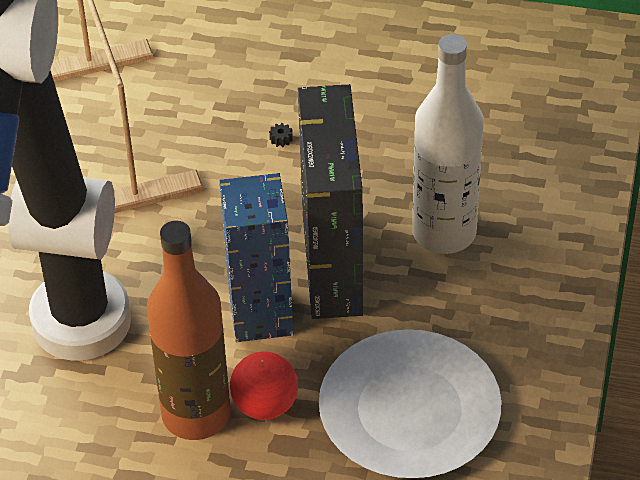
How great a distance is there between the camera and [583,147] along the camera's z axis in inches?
93.56

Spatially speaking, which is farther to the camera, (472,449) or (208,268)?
(208,268)

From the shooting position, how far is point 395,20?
99.57 inches

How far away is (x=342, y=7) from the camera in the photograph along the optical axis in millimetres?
2547

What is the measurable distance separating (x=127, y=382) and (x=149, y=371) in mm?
28

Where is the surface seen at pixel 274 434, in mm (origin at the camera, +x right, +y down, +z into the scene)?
(-49, 211, 2109)

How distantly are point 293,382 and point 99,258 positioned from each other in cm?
24.7

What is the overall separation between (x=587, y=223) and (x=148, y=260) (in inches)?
20.40

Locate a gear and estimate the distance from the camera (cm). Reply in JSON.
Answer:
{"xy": [281, 135], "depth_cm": 238.0}

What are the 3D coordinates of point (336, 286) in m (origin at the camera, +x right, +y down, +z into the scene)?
(0.018, 0.052, 2.169)

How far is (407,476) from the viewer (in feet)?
6.73

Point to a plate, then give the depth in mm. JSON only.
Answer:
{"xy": [410, 403], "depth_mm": 2128}

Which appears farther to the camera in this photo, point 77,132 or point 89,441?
point 77,132

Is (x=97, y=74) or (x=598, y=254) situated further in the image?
(x=97, y=74)

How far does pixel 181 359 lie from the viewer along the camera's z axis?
1996 millimetres

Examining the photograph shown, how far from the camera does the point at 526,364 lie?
2.16m

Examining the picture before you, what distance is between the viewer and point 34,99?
183.2cm

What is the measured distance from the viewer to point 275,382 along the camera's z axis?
6.814ft

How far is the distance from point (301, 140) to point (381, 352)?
252 mm
